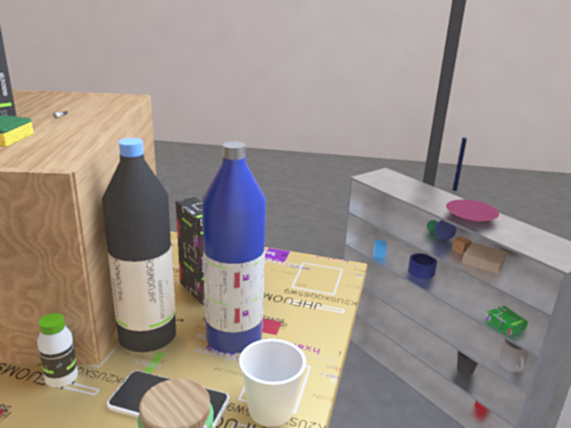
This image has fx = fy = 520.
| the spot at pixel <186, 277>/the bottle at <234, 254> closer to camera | The bottle at <234, 254>. |
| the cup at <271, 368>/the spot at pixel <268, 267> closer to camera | The cup at <271, 368>. |
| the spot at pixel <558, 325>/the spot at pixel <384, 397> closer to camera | The spot at pixel <558, 325>. |
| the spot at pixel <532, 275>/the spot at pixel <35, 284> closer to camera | The spot at pixel <35, 284>. |
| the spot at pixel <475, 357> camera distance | 162 cm. |
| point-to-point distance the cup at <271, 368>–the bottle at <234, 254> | 16 cm. |
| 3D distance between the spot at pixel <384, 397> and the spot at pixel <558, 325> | 66 cm. |
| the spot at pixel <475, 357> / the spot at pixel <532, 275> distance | 30 cm. |
